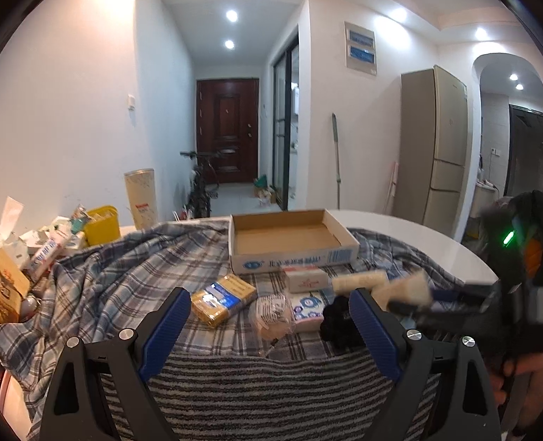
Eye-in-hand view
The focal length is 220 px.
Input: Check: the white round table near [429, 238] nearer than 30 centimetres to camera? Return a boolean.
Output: False
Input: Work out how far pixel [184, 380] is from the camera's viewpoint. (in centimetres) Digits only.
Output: 14.2
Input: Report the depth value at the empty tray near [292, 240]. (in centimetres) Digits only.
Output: 47.5
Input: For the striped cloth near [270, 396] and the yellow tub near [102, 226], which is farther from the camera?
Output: yellow tub
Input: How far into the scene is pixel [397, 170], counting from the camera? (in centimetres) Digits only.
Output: 178.8
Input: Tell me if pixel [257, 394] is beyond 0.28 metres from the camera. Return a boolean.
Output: False
